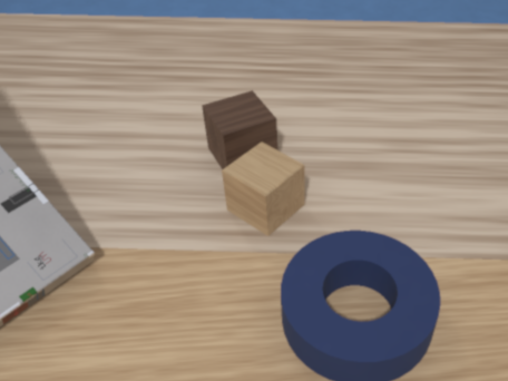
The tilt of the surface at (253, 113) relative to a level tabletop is 0°.
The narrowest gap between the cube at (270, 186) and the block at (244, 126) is 0.5 inches.
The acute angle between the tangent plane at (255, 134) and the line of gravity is 0°.
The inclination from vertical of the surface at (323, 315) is 90°.
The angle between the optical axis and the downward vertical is 47°.
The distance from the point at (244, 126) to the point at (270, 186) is 1.9 inches.
